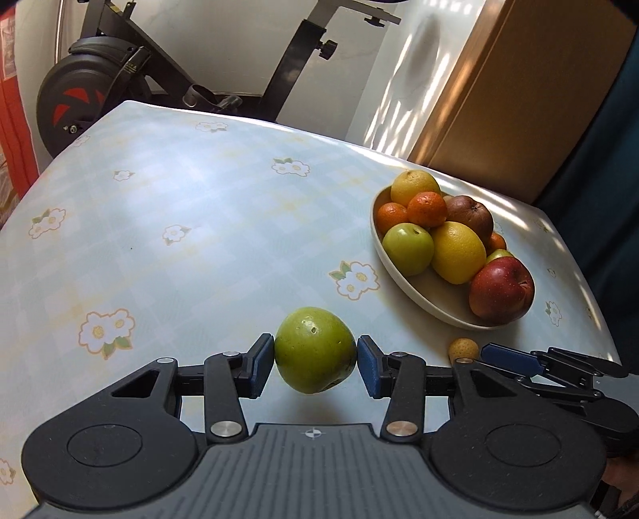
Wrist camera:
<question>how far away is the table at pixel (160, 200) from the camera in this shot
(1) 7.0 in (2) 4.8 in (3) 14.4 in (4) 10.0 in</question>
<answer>(4)</answer>
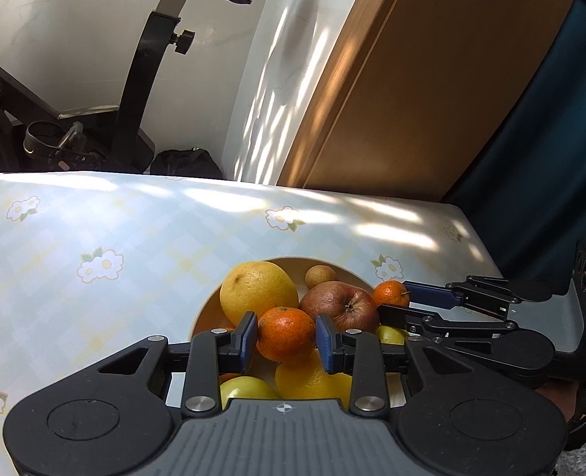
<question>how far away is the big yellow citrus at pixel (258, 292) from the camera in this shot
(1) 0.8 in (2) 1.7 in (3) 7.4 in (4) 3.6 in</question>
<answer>(3)</answer>
